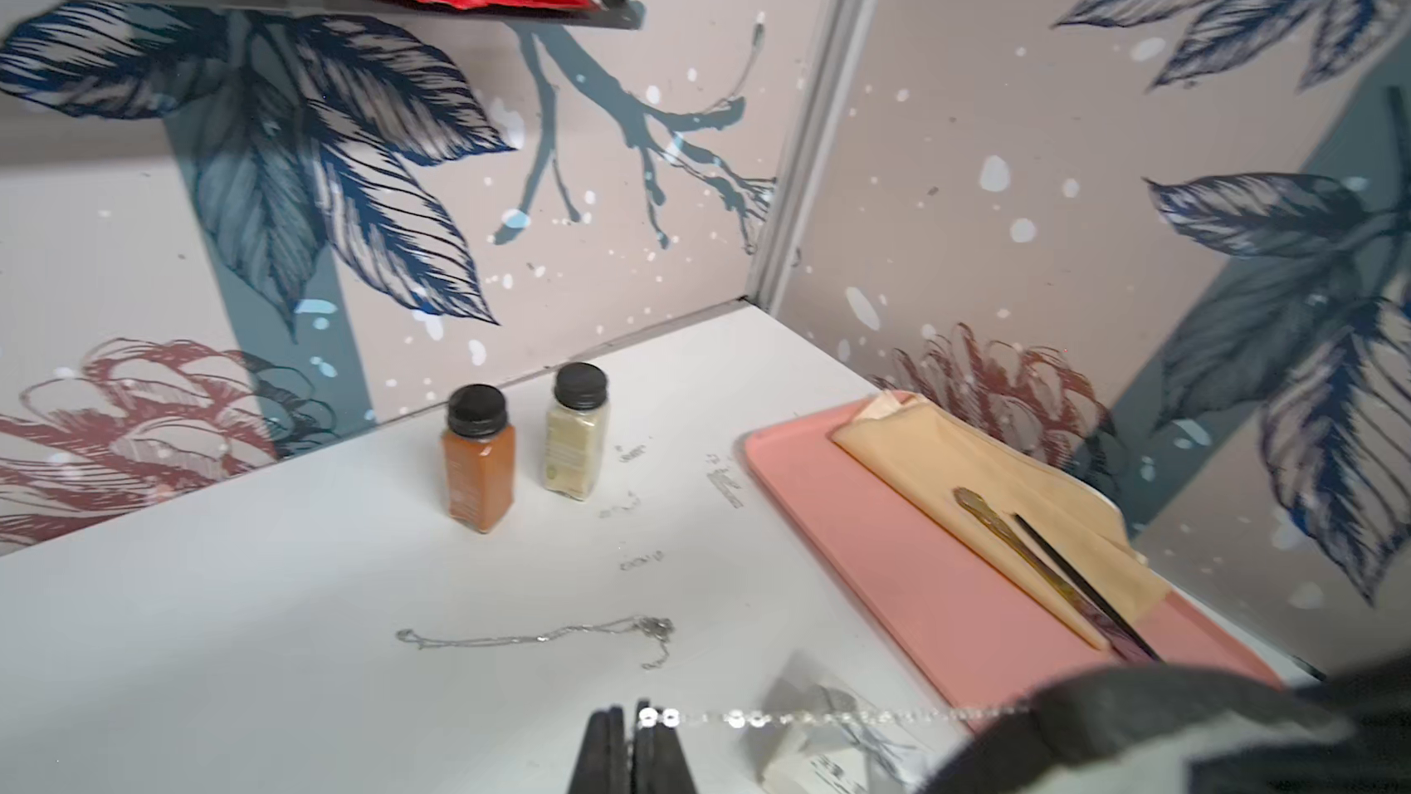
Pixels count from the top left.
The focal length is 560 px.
The length of the pale spice jar at [577, 439] is about 11.1 centimeters.
From the image, the width of the pale spice jar at [577, 439] is estimated at 4.8 centimeters.
Comparing the pink tray at [911, 553] with the orange spice jar at [481, 464], the nearer to the camera is the orange spice jar.
The segment joining the bench at [178, 706] and the orange spice jar at [481, 464] has a length of 21.6 centimeters.
